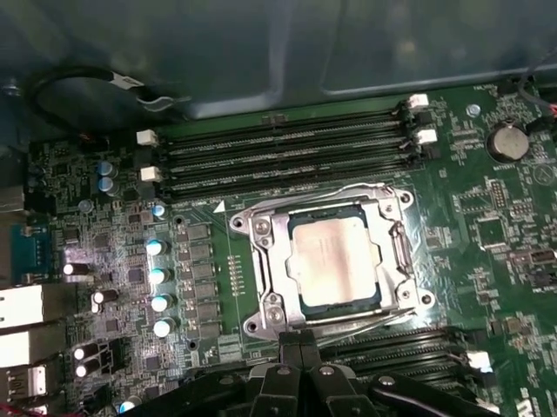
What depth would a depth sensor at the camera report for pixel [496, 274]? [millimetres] 189 millimetres.
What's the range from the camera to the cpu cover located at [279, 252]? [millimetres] 181 millimetres.
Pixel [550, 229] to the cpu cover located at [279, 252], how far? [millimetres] 155 millimetres.
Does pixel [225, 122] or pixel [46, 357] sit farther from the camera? Pixel [225, 122].
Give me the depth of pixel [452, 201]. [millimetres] 195 millimetres.
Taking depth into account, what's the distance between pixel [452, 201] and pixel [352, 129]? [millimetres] 70 millimetres.
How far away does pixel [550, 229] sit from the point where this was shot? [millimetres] 194 millimetres.
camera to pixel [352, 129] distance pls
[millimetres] 198 millimetres.
